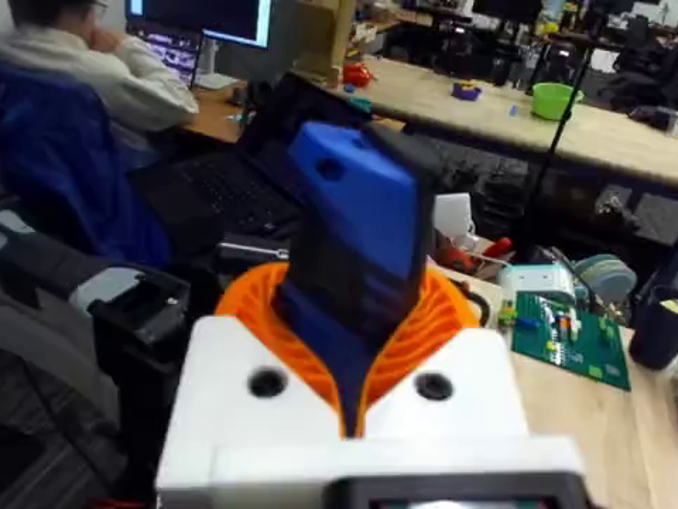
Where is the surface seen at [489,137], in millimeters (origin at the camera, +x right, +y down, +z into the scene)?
(598, -465, 2058)

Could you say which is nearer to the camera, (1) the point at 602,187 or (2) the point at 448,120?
(2) the point at 448,120

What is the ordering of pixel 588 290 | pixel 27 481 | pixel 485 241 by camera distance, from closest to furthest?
pixel 588 290 → pixel 485 241 → pixel 27 481

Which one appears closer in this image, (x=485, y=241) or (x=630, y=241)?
(x=485, y=241)

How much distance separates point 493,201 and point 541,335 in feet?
7.644

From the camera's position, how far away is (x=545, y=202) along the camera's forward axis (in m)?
2.520

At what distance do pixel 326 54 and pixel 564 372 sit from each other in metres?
1.865

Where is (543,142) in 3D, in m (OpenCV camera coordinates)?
(0.810, -0.447, 2.056)

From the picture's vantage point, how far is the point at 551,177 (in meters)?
2.504

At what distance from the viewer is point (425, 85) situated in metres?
2.522

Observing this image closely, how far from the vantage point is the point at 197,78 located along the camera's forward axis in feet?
6.396

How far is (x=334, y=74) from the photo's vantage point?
223.8 centimetres

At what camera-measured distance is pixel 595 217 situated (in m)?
2.508

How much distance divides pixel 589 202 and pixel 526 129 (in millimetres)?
570

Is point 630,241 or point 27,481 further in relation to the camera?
point 630,241

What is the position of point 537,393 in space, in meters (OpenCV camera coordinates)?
(0.255, 0.179, 0.670)

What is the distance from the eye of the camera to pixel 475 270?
104.0 cm

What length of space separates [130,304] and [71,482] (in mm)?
1248

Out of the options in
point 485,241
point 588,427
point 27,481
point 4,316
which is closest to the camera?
point 4,316

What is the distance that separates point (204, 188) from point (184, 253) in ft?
0.708

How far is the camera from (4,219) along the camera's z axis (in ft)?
1.502

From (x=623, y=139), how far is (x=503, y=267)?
1657 millimetres

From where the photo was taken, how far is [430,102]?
227.8 cm
